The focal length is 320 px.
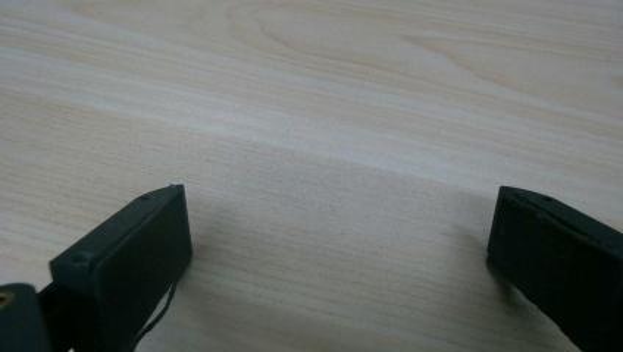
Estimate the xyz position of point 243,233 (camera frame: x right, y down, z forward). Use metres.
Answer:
(-0.022, 0.019, 0.104)

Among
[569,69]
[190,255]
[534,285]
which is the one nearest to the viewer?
[534,285]

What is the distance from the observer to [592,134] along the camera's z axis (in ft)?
0.402

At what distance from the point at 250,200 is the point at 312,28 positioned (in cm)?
8.9

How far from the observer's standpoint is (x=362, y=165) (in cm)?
11.6

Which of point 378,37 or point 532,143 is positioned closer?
point 532,143

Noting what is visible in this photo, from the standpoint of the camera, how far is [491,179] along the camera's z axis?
11.3cm

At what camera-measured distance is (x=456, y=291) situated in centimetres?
9.6

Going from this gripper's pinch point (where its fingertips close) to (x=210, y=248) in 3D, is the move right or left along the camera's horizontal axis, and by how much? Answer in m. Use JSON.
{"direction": "left", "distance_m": 0.041}

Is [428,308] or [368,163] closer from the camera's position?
[428,308]

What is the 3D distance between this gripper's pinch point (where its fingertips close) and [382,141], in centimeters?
2.9

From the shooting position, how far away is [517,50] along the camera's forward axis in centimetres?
14.3

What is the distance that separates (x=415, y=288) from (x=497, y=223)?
30 mm

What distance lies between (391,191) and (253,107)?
0.063 m

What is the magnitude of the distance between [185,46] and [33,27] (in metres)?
0.075

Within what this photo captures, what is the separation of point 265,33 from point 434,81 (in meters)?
0.079

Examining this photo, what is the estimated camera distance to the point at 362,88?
5.20 inches

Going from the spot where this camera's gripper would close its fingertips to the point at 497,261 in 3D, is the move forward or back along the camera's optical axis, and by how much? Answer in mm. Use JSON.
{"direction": "back", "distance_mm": 23}

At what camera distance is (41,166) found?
0.376 ft

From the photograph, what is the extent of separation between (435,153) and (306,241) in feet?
0.191

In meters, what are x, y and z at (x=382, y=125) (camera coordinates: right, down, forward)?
(0.028, -0.020, 0.124)

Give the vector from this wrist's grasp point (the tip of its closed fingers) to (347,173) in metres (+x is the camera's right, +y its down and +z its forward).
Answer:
(0.004, -0.009, 0.002)

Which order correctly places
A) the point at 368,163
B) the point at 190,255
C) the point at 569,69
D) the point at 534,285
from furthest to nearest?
1. the point at 569,69
2. the point at 368,163
3. the point at 190,255
4. the point at 534,285

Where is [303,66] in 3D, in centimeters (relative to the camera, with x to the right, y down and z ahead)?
(-0.3, -4.8, 13.8)

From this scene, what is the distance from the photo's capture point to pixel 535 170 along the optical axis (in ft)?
0.377

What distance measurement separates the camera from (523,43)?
0.145 m

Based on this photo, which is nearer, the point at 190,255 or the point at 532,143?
the point at 190,255
